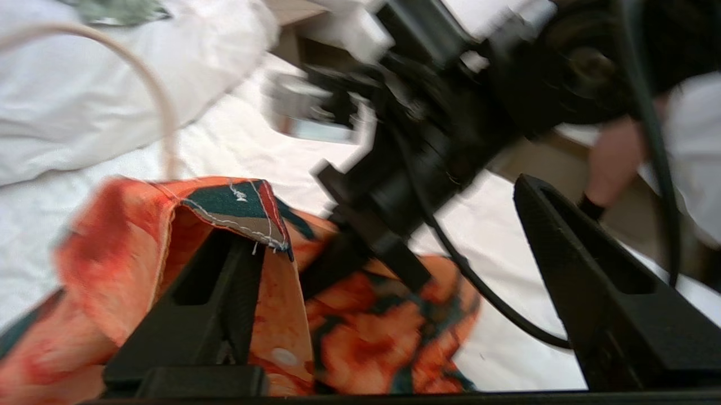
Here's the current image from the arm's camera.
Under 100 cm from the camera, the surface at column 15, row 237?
yes
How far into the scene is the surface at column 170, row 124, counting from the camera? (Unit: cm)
The estimated depth of the surface at column 170, row 124 from the camera is 81.6 cm.
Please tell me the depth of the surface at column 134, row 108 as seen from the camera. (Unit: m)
The range from the camera to the surface at column 134, row 108 is 0.758 m.
